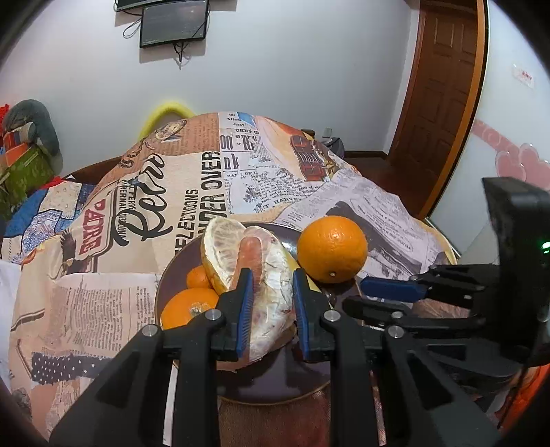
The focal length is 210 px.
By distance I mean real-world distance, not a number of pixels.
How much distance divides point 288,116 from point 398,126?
1260 mm

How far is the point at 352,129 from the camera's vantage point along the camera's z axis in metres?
1.78

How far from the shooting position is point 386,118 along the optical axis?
5.976 ft

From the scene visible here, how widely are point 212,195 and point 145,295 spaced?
0.746 ft

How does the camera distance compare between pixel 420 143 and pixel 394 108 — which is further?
pixel 394 108

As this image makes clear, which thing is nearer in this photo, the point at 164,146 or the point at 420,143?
the point at 164,146

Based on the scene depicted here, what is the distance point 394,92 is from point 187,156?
219.1cm

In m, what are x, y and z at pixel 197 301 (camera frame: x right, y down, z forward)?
(-0.056, 0.057, 0.137)

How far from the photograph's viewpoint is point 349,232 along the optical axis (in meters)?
0.18

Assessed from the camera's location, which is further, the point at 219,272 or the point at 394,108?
the point at 394,108

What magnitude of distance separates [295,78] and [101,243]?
155.3 cm

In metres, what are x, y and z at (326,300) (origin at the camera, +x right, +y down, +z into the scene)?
(0.023, 0.036, 0.090)

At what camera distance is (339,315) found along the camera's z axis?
0.08 meters

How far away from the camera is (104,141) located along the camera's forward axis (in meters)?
0.98

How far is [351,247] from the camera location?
0.558ft

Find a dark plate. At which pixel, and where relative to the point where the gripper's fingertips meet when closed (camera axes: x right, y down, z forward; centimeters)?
[275, 388], offset (0.0, 9.4, -0.5)

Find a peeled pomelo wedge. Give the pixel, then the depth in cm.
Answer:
(271, 292), 10.8 cm

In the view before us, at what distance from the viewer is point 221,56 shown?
38.98 inches

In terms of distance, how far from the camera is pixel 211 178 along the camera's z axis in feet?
1.29
